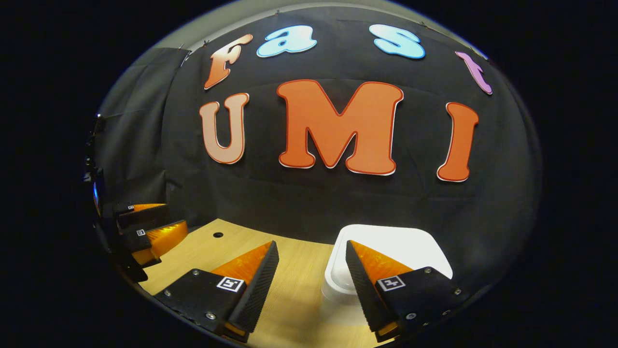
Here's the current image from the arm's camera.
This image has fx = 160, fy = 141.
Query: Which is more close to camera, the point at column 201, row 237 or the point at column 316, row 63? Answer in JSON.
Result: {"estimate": "point at column 316, row 63"}
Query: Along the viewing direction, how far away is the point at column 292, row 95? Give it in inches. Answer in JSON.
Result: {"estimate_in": 14.5}
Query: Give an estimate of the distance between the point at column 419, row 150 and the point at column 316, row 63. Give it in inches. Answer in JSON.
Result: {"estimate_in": 15.5}
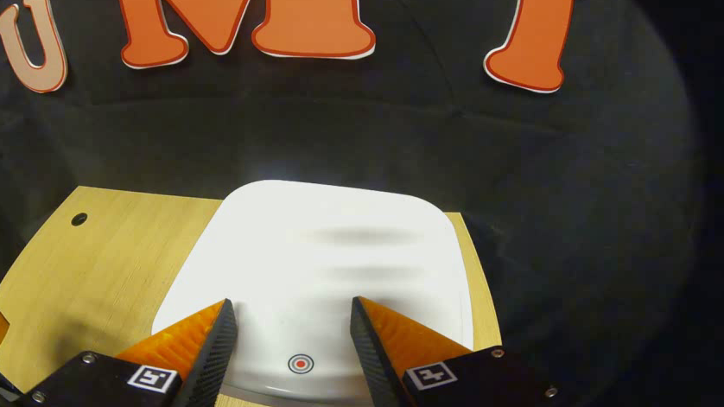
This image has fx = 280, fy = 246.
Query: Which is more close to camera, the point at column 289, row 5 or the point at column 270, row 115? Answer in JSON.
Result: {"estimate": "point at column 289, row 5"}
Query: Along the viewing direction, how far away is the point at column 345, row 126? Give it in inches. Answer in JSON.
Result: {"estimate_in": 15.1}
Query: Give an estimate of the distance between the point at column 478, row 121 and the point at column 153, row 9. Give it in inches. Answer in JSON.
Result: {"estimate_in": 18.5}
